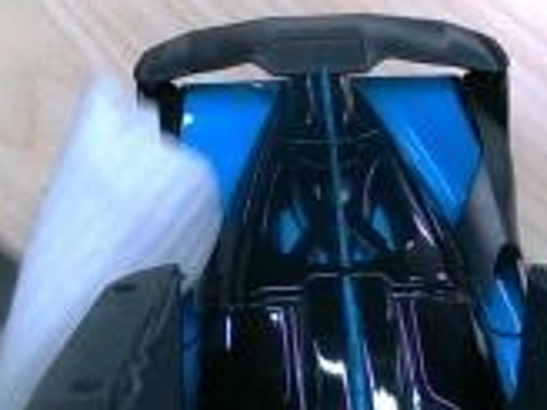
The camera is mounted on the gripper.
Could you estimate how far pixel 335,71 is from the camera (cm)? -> 12.9 centimetres
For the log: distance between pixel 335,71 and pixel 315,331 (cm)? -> 5.6 centimetres
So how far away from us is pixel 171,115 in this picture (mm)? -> 124 millimetres
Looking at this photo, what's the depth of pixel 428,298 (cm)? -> 9.2 centimetres
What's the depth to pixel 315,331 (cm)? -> 8.8 centimetres
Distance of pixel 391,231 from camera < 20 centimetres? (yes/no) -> Yes
